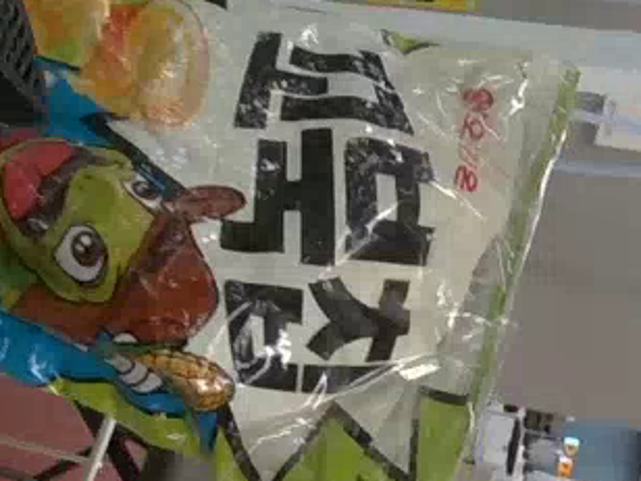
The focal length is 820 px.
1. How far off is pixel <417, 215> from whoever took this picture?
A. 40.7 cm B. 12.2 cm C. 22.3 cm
C.
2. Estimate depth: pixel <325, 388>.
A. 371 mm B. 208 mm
B.
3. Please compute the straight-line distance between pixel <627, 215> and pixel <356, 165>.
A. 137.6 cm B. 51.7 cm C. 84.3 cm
A.
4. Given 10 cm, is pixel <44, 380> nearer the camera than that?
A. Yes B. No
B.
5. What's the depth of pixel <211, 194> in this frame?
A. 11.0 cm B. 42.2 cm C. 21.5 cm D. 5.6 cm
C.
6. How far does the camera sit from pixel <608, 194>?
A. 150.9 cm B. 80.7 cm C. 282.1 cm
A.
